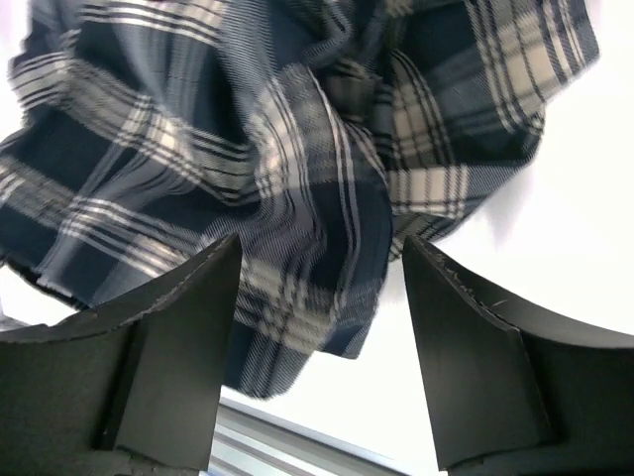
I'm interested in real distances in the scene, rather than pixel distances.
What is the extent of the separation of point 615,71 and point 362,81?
0.130 metres

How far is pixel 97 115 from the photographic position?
0.989 ft

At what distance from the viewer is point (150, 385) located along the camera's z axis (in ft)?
0.266

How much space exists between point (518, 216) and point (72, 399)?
0.773ft

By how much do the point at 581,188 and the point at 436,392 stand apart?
0.546 feet

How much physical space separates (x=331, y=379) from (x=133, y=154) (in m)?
0.220

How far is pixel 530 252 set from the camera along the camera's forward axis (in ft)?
0.758

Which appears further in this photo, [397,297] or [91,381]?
[397,297]

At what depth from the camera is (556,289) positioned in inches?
8.85

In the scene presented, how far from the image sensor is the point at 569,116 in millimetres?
219

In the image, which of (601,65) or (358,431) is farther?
(358,431)

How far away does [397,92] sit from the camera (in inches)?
9.11

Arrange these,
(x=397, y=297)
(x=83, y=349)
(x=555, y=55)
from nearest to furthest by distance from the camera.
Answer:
(x=83, y=349) < (x=555, y=55) < (x=397, y=297)

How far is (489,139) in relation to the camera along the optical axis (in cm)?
21.1

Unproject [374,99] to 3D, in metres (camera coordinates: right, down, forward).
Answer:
(0.034, -0.072, 0.223)

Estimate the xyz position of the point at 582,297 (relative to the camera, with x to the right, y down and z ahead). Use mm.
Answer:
(148, 37, 218)

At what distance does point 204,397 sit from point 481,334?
7.9 cm

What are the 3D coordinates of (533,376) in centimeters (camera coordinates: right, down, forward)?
(3.5, 2.4, 6.3)

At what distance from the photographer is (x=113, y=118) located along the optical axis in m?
0.298

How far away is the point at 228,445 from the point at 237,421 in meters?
0.027

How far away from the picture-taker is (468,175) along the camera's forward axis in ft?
0.711

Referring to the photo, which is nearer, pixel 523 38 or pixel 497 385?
pixel 497 385

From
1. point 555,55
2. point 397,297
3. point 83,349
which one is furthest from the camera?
point 397,297
